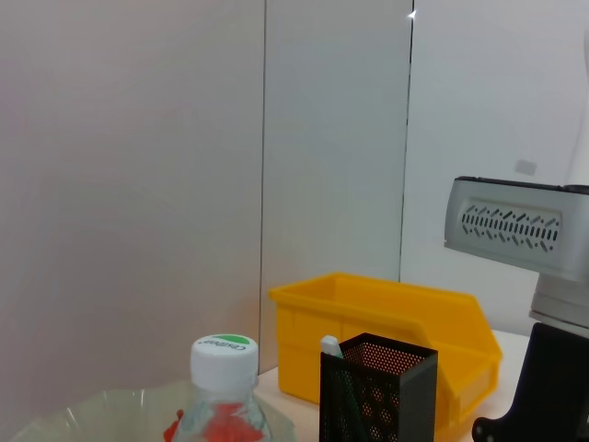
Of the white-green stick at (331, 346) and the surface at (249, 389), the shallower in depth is the surface at (249, 389).
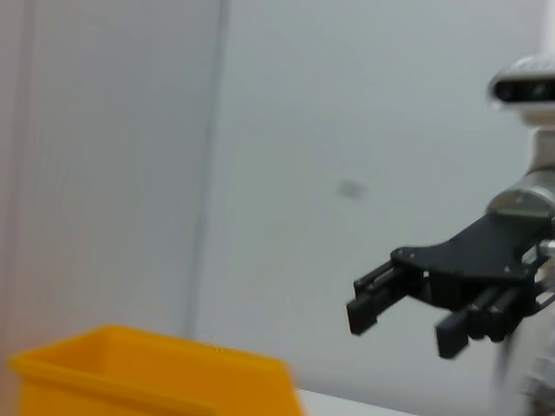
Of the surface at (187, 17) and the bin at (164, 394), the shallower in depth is the bin at (164, 394).
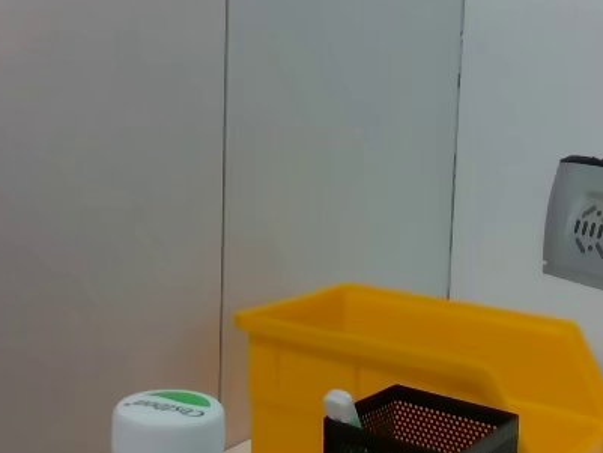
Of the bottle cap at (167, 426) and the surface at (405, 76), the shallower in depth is the bottle cap at (167, 426).
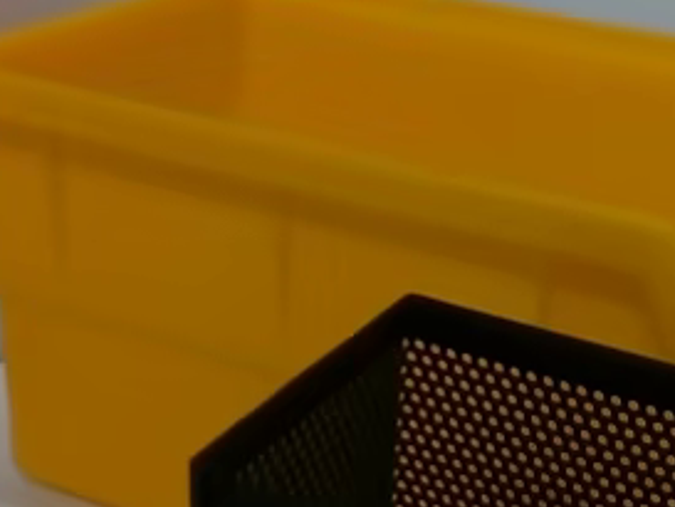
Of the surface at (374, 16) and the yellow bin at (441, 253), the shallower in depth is the yellow bin at (441, 253).
